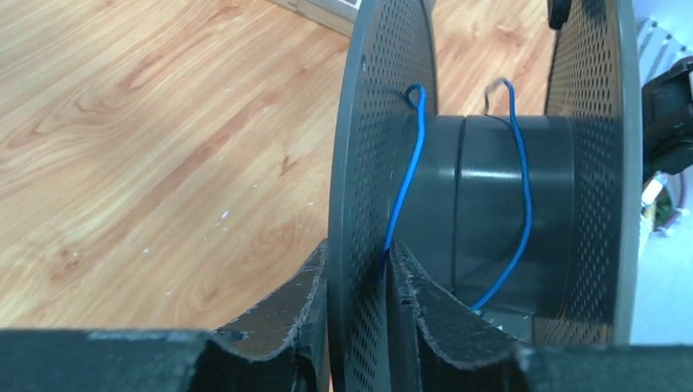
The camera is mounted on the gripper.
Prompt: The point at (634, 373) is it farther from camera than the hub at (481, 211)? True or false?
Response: false

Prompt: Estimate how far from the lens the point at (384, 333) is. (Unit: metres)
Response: 0.148

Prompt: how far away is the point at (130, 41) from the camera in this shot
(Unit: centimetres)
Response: 44.0

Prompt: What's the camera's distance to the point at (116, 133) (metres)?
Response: 0.407

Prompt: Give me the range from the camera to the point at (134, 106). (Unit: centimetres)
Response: 41.9

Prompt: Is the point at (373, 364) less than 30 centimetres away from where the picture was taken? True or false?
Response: true

